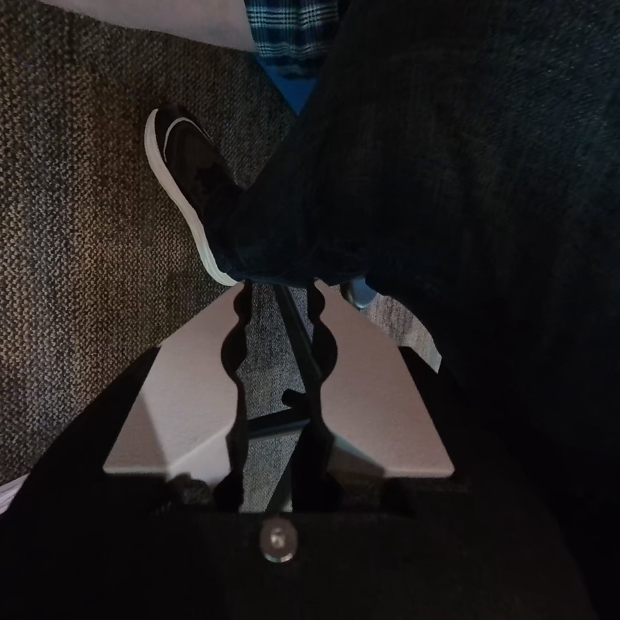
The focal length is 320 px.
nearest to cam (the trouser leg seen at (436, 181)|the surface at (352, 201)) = trouser leg seen at (436, 181)
